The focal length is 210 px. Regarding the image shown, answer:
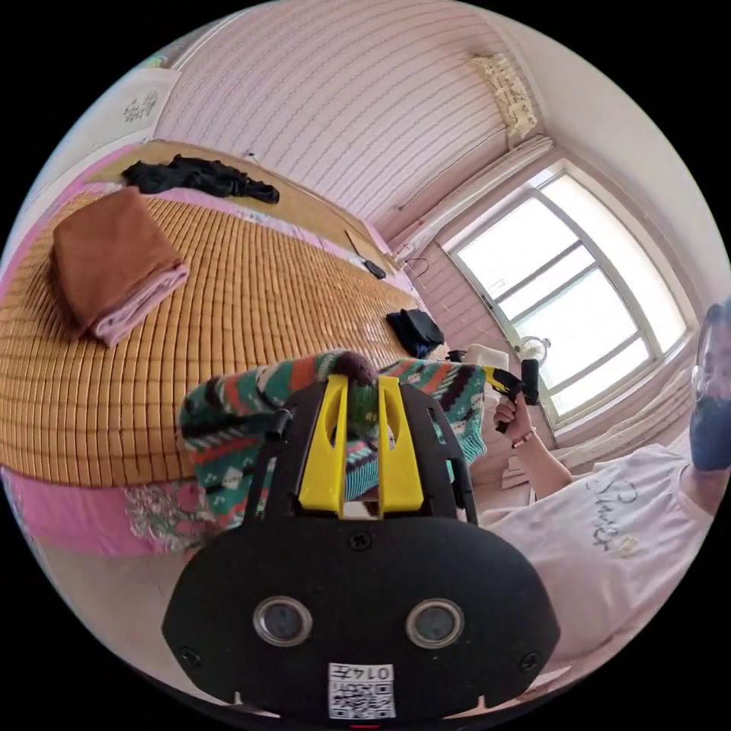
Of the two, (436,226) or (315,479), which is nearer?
(315,479)

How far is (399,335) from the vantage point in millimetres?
862

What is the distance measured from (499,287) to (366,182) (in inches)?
56.97

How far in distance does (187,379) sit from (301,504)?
1.104 feet

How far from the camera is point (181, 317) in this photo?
0.971 ft

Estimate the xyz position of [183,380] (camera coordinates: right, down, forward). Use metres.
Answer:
(-0.290, 0.011, 0.261)

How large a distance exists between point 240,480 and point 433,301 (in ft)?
6.453

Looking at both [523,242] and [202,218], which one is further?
[523,242]

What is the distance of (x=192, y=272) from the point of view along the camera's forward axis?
1.115 feet

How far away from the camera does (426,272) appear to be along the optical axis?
1883 millimetres

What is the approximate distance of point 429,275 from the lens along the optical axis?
1.869 meters

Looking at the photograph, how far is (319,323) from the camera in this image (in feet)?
1.880

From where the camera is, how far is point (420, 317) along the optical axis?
93.0 cm

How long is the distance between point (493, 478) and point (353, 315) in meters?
1.738

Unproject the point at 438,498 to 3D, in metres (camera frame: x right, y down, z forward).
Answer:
(0.023, 0.041, 0.061)

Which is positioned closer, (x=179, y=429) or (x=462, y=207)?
(x=179, y=429)

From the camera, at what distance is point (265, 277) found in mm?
503
